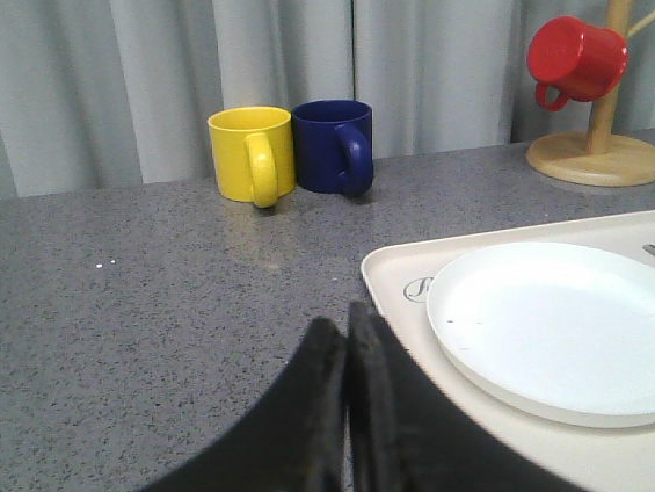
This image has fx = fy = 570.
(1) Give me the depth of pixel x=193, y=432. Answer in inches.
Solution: 13.3 in
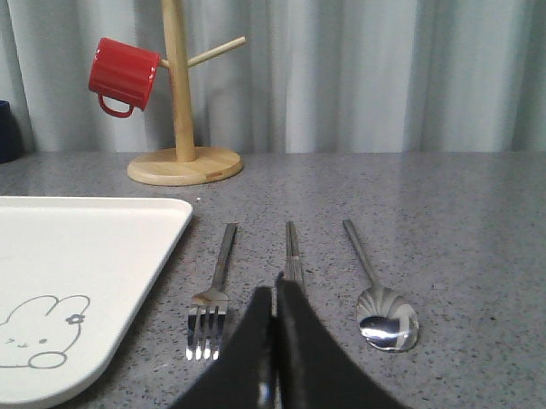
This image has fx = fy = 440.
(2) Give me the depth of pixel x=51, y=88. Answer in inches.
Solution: 26.0 in
